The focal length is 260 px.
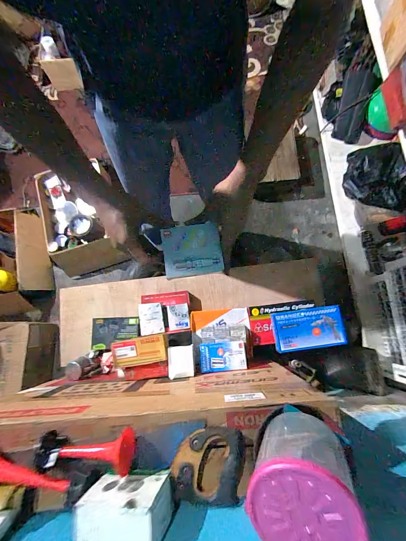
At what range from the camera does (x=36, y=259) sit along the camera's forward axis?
1265mm

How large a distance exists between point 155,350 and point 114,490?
0.402 meters

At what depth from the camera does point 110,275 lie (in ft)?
4.075

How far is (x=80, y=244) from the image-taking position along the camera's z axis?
124.2 centimetres

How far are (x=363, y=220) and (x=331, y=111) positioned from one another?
1.839 feet

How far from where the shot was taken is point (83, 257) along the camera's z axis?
1309 mm

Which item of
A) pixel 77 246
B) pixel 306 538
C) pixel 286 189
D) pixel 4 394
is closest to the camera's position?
pixel 306 538

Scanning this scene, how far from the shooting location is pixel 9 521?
38.7 centimetres

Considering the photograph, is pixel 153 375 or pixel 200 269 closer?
pixel 200 269

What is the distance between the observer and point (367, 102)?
1.154 metres

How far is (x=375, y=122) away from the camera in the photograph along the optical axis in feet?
3.830

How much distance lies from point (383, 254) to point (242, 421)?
91.9cm

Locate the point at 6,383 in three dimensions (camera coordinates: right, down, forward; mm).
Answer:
(-739, 425, 974)

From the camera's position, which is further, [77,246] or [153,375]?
[77,246]

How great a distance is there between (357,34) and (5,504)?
5.857 feet

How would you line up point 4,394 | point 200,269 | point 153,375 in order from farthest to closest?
point 4,394
point 153,375
point 200,269

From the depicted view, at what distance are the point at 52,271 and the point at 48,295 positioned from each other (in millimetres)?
147

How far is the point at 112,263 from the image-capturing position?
49.27 inches

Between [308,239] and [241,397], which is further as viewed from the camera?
[308,239]

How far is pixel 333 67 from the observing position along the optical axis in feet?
3.815

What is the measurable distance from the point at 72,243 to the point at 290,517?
49.40 inches

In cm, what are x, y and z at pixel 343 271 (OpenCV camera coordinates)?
(65.2, 0.3, 120.1)

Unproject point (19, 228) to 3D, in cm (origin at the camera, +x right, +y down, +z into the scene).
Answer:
(-89.2, -20.2, 125.6)
